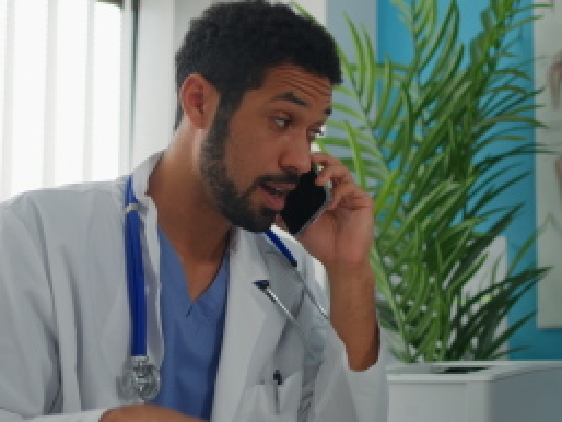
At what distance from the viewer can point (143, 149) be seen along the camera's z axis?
13.2ft

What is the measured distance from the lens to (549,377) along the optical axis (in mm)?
2378

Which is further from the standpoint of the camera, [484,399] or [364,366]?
[484,399]

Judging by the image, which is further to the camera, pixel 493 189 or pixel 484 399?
pixel 493 189

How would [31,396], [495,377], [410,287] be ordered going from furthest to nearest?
[410,287] > [495,377] > [31,396]

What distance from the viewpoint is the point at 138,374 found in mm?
1688

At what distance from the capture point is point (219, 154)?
1888mm

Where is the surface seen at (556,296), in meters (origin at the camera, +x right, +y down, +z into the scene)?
(0.67, 0.21, 3.05)

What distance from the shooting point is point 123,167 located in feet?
13.2

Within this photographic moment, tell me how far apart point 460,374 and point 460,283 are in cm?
62

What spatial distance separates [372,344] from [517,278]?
3.73 feet

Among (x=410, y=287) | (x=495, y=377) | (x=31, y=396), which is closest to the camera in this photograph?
(x=31, y=396)

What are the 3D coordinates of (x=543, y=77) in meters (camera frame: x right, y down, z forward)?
(0.65, -0.33, 3.14)

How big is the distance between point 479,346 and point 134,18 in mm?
1753

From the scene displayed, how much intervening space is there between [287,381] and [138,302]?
271 mm

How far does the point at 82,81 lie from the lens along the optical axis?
396cm

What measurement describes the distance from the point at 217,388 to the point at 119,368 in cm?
16

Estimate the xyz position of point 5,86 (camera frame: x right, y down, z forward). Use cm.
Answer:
(-80, -36, 377)

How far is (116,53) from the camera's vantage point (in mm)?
4085

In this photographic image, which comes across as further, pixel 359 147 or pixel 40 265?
pixel 359 147

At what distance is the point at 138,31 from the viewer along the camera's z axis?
4.13m

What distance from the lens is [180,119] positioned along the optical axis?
2059 millimetres

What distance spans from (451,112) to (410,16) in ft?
1.33
